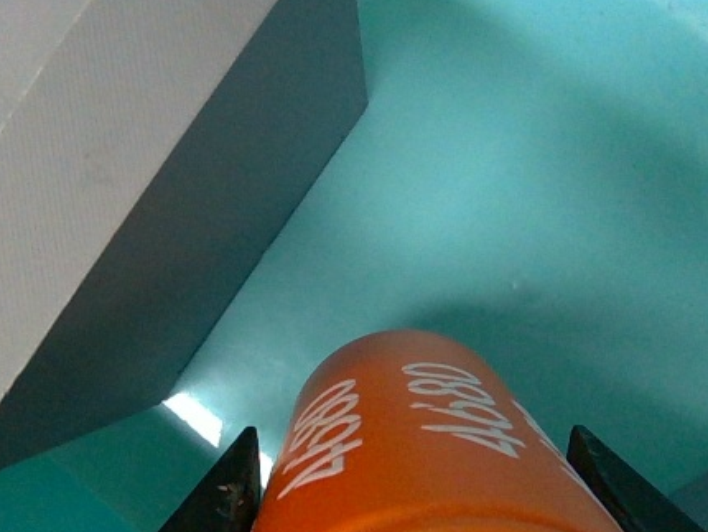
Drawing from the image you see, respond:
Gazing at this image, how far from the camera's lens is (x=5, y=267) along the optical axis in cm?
7.7

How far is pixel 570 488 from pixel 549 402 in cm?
8.6

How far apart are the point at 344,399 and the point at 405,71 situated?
9.2 cm

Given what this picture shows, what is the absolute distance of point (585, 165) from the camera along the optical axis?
15.3 cm

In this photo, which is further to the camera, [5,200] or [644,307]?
[644,307]

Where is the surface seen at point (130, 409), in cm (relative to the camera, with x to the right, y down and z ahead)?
(-4.7, 3.0, 13.6)

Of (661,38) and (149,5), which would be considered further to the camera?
(661,38)

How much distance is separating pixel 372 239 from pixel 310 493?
0.09 meters

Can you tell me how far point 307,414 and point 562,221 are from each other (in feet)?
0.28

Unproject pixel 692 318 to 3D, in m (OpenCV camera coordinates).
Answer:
(0.077, 0.012, 0.150)

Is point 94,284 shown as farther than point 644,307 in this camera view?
No

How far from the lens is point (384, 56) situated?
0.16 m

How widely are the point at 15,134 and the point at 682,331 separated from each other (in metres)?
0.14

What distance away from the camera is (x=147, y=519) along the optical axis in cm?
15.6

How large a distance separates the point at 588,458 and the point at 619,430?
0.07 m

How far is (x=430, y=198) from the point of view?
15.5 centimetres

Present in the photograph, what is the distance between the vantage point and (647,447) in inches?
5.89

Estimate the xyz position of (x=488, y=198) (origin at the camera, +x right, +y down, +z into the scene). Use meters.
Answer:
(0.031, -0.016, 0.154)

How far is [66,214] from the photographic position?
0.08 metres

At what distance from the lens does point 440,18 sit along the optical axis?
157mm

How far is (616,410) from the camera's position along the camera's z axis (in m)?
0.15
